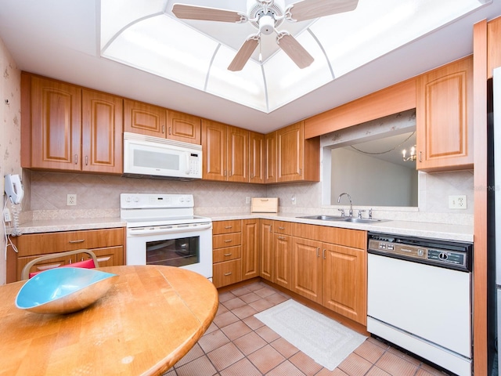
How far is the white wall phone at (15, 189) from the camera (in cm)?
154.5
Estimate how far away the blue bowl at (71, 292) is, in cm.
77.6
